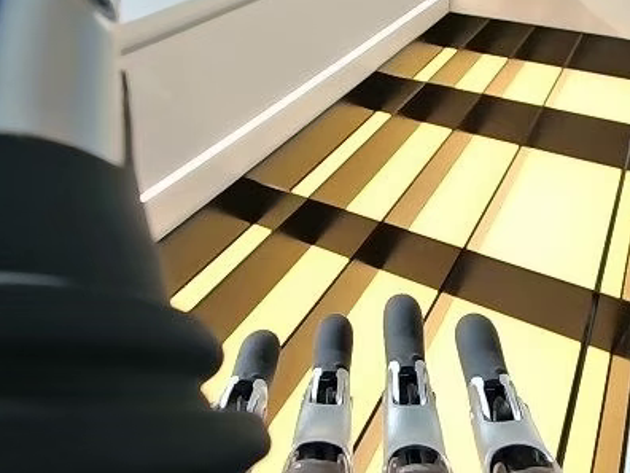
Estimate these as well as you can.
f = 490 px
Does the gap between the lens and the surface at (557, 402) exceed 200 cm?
Nope.
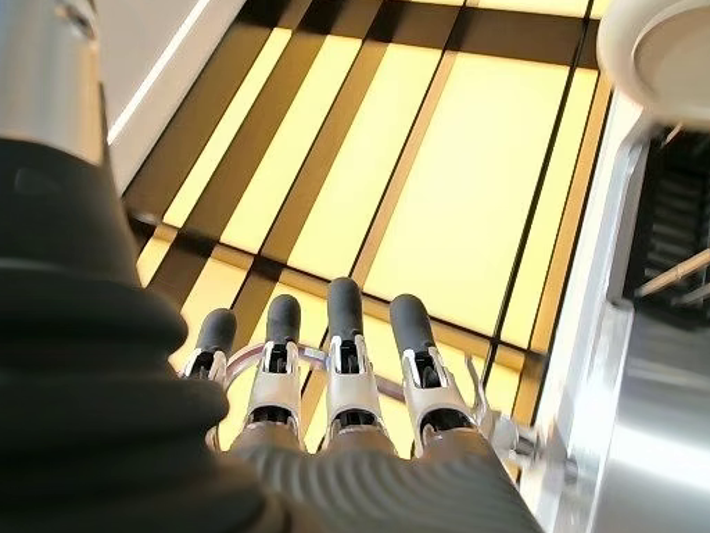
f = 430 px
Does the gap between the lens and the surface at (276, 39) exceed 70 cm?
Yep.
